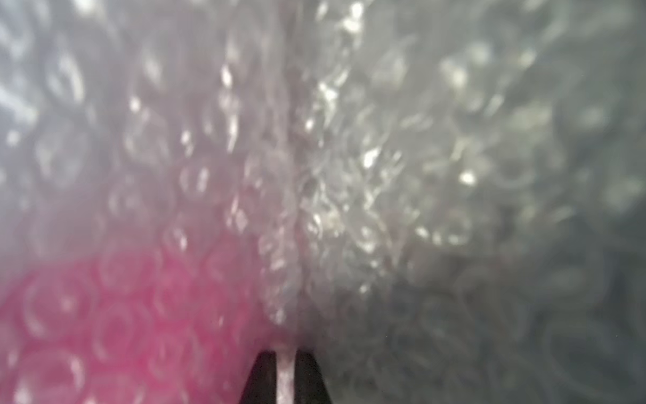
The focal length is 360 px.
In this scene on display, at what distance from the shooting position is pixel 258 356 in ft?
0.299

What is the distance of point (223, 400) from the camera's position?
0.318ft

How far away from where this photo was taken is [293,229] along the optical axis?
8.9 centimetres

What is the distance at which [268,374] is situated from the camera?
8.5 centimetres

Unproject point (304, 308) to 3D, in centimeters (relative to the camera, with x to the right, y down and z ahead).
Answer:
(-0.6, 2.5, 9.6)

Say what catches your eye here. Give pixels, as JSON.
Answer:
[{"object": "bubble wrap sheet", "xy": [376, 108]}]

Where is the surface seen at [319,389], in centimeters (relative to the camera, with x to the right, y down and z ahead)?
(-0.1, 3.8, 8.2)

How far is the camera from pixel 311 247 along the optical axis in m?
0.089

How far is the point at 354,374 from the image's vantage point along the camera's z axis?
0.094 meters

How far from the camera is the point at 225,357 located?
0.314 feet

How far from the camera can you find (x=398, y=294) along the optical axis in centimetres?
8.3
